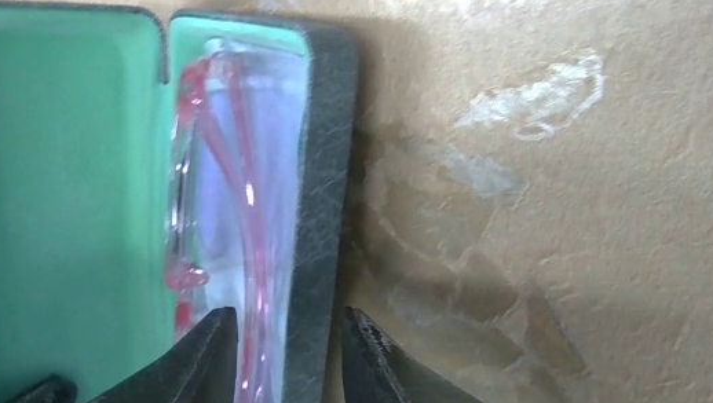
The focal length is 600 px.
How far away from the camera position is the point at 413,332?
0.545 ft

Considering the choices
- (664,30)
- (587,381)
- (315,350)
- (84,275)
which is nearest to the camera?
(664,30)

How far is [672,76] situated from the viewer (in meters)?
0.12

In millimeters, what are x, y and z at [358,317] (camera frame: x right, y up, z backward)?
(0, -26, -134)

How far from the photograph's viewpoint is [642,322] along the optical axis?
12.9 cm

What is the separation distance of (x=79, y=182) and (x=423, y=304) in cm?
10.9

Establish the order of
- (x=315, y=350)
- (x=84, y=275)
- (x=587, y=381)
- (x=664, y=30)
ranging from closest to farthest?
1. (x=664, y=30)
2. (x=587, y=381)
3. (x=315, y=350)
4. (x=84, y=275)

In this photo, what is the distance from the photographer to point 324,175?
0.14 m

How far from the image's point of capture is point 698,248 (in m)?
0.12

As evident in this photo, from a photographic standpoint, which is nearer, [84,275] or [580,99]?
[580,99]

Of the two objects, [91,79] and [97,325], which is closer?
[91,79]

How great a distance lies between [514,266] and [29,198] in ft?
0.44

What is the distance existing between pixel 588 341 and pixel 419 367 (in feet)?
0.17

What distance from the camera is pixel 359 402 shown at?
10.4 cm

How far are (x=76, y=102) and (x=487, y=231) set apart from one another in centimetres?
12.0

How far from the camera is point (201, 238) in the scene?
6.50 inches

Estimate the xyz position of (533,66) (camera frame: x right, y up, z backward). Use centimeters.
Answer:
(3.6, 2.8, -13.0)

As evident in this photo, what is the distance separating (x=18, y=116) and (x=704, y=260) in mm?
167

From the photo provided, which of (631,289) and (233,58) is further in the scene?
(233,58)

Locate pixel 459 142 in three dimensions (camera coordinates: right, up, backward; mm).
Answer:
(23, 14, -145)

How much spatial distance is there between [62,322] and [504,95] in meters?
0.15

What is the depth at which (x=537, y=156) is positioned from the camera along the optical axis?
0.13m

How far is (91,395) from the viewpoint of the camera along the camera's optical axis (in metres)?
0.20
